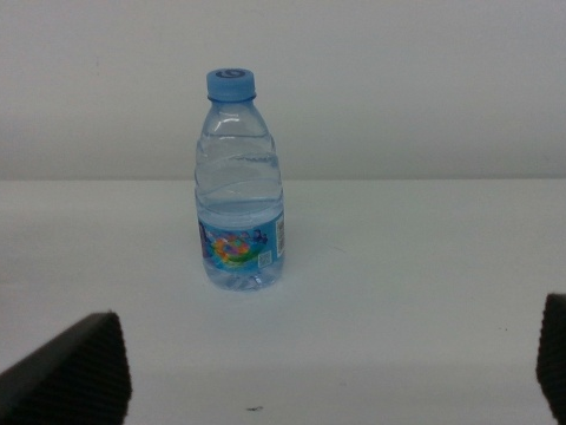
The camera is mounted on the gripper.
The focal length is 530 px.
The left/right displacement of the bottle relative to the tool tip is 5.8 centimeters left.
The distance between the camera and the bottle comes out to 36.1 centimeters.
